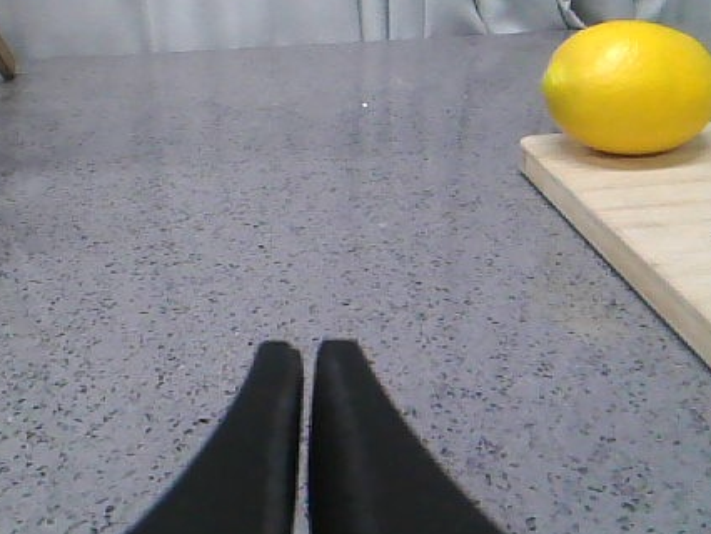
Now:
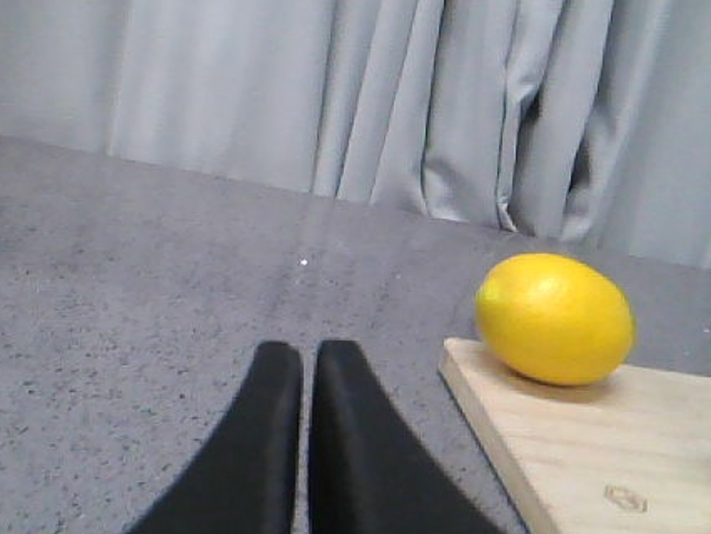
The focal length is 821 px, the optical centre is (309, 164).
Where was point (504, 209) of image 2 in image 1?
[568, 7]
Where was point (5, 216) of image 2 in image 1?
[62, 127]
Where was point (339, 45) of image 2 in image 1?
out of view
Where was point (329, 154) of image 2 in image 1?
out of view
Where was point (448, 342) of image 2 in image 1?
[524, 141]
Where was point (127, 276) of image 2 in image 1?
[189, 154]
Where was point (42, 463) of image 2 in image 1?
[135, 329]
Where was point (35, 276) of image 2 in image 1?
[100, 173]
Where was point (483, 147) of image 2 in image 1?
out of view
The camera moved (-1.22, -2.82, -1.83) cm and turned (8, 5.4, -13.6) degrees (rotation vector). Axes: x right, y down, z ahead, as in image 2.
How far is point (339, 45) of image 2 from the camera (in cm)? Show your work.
In image 1: out of view, so can't triangulate
Depth ≈ 78.4 cm
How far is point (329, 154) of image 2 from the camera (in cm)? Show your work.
In image 1: out of view, so can't triangulate
Depth ≈ 79.8 cm
